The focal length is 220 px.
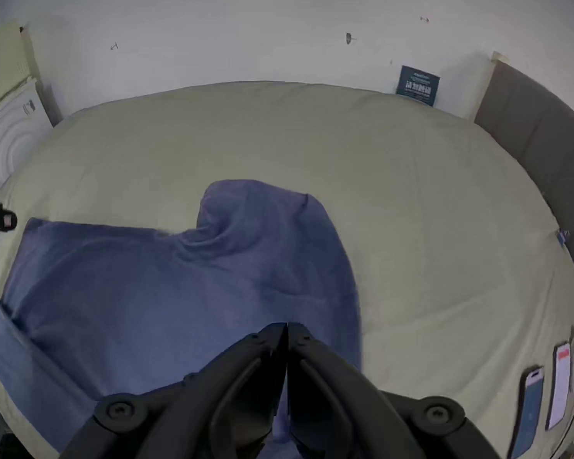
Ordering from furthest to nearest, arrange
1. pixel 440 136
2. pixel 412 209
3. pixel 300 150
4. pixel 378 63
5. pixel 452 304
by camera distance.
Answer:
pixel 378 63, pixel 440 136, pixel 300 150, pixel 412 209, pixel 452 304

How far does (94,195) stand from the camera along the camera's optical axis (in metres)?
0.31

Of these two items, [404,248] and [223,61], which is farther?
[223,61]

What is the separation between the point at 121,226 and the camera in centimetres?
26.9

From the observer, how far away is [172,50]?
1.956ft

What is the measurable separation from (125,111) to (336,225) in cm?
82.4

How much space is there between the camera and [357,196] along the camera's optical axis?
31.0cm

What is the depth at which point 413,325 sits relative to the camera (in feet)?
0.66

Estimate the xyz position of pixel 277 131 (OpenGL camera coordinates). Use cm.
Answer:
(-1.9, 19.8, -41.7)

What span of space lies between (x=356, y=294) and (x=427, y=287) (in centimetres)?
9.9

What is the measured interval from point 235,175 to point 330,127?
9.50 inches

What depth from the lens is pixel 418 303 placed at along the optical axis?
216 millimetres

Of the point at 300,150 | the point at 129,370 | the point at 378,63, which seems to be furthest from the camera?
the point at 378,63

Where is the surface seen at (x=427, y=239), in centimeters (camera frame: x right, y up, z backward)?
(19.7, -1.4, -26.7)

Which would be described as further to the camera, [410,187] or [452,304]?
[410,187]

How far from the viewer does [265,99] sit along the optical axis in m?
0.54

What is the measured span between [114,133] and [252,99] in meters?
0.42

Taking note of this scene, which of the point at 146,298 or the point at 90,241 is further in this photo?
the point at 90,241

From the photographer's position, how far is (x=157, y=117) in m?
0.50

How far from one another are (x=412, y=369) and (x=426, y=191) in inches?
10.92

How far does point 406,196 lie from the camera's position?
1.026 feet

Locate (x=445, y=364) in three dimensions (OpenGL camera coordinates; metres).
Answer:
(0.178, -0.151, -0.172)

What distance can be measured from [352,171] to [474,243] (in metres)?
0.23
